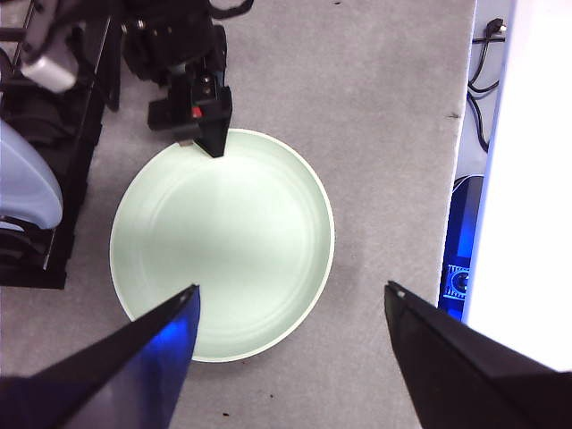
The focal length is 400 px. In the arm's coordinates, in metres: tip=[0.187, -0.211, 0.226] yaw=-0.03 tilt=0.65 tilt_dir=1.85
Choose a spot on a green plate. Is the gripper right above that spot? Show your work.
Green plate: pixel (223, 242)
Going straight down, the gripper lands at: (354, 311)
Gap right in the picture ≈ -0.114 m
Gap up in the picture ≈ 0.062 m
Picture right, in the arm's axes = (cos(yaw), sin(yaw)) = (cos(-0.03), sin(-0.03)) = (1.000, -0.030)
Picture up, in the arm's axes = (-sin(yaw), cos(yaw)) = (0.030, 1.000)
Move = gap right × picture right + gap up × picture up = -0.114 × (1.000, -0.030) + 0.062 × (0.030, 1.000) = (-0.112, 0.065) m
Target = tip + move = (0.187, -0.211) + (-0.112, 0.065) = (0.075, -0.146) m
Distance to move = √((-0.112)² + 0.065²) = 0.129 m
Lined up (within 0.02 m)? 0.129 ≥ 0.02, so no
